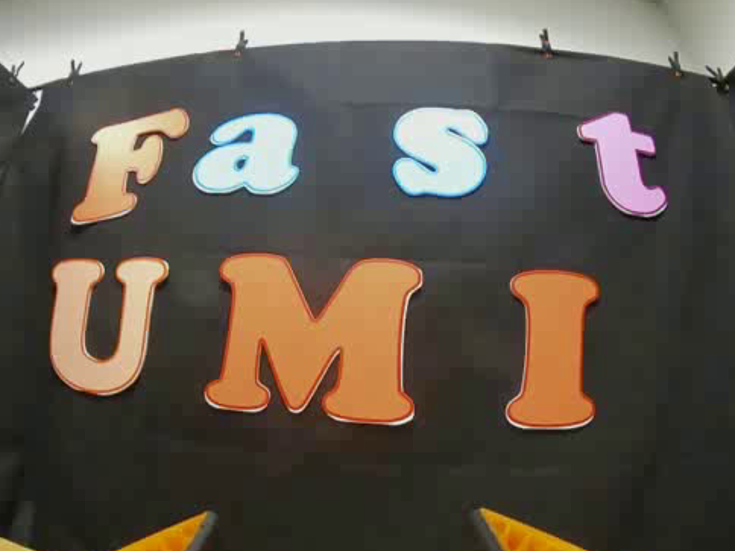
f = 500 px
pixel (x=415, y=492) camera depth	29.4 in
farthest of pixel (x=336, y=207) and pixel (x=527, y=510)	pixel (x=336, y=207)
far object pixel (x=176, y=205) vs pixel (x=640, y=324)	pixel (x=176, y=205)
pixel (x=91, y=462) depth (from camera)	32.9 in
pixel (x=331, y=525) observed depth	29.0 in
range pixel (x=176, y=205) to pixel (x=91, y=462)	25.6 in
